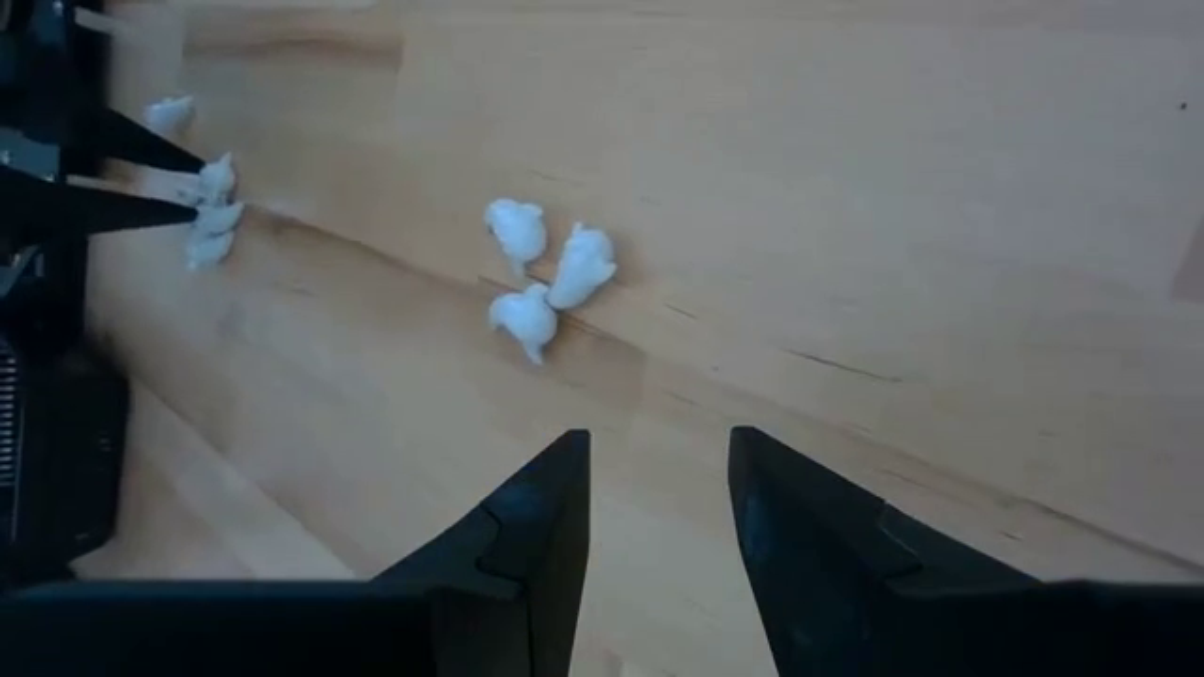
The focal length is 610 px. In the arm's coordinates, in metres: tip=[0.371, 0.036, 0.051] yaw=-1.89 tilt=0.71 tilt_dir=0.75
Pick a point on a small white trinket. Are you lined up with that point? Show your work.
Small white trinket: pixel (520, 311)
Going straight down, the gripper lands at: (783, 410)
Offset right in the picture ≈ -0.081 m
Offset up in the picture ≈ 0.025 m
Picture right, in the arm's axes = (cos(yaw), sin(yaw)) = (cos(-1.89), sin(-1.89)) = (-0.314, -0.949)
Picture up, in the arm's axes = (-sin(yaw), cos(yaw)) = (0.949, -0.314)
Move = offset right × picture right + offset up × picture up = -0.081 × (-0.314, -0.949) + 0.025 × (0.949, -0.314) = (0.049, 0.069) m
Goal = tip + move = (0.371, 0.036) + (0.049, 0.069) = (0.420, 0.105) m
Length of the move = √(0.049² + 0.069²) = 0.085 m
Lined up (within 0.02 m)? 0.085 ≥ 0.02, so no
